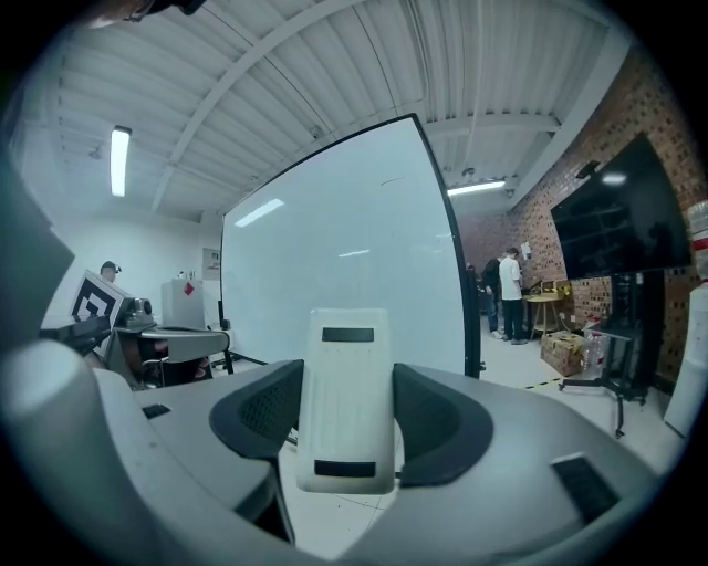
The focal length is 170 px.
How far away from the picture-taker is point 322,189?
501mm

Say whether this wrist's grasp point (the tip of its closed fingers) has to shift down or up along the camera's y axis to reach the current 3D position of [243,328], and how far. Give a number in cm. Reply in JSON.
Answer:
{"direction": "down", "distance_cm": 16.7}

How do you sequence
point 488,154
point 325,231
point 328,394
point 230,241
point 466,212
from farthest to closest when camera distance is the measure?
point 466,212
point 488,154
point 230,241
point 325,231
point 328,394

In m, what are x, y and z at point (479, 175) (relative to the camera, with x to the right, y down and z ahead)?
(1.911, -1.616, 1.944)

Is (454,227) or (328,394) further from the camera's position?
(454,227)

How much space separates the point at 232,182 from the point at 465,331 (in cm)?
281.3

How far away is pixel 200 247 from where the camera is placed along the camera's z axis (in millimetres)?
2229

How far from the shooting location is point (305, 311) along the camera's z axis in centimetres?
51.8

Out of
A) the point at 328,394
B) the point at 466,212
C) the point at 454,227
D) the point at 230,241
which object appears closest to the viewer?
the point at 328,394

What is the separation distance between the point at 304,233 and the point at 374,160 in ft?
1.033

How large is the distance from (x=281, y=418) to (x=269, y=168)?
2.437 metres

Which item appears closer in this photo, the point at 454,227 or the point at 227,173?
the point at 454,227

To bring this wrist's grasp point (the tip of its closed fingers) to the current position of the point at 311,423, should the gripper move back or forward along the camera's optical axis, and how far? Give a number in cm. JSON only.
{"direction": "back", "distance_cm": 3.5}

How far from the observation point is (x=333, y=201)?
48.4 cm

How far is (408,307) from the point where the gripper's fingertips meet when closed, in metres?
0.319

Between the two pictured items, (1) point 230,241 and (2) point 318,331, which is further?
(1) point 230,241

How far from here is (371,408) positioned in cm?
7.6

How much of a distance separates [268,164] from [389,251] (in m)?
2.140

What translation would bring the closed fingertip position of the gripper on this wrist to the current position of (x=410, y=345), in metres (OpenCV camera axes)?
(0.147, 0.108, 0.282)

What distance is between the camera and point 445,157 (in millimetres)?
1702

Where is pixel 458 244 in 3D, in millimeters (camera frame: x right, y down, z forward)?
(242, -84, 348)

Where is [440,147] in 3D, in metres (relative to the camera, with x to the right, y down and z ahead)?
(1.030, -1.592, 1.547)

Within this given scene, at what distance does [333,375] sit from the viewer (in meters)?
0.086

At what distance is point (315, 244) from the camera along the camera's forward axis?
0.505 m

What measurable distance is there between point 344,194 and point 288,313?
1.418 feet

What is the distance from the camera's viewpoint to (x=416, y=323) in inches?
15.14

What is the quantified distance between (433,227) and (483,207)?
10.752 ft
